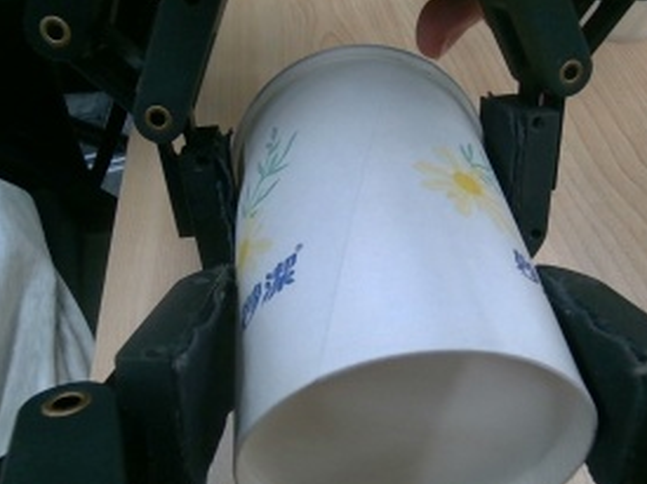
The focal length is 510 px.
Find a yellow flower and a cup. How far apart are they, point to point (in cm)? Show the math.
Yellow flower: at (455, 177), depth ≈ 8.4 cm
Cup: at (417, 412), depth ≈ 6.9 cm
Difference across the image ≈ 3.6 cm
Depth difference = 8.4 − 6.9 = 1.5 cm
Distance = √(difference across the image² + depth difference²) = √(3.6² + 1.5²) = 3.9 cm
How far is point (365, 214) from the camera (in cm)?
7.6
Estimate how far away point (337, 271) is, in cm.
7.1
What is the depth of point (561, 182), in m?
0.229
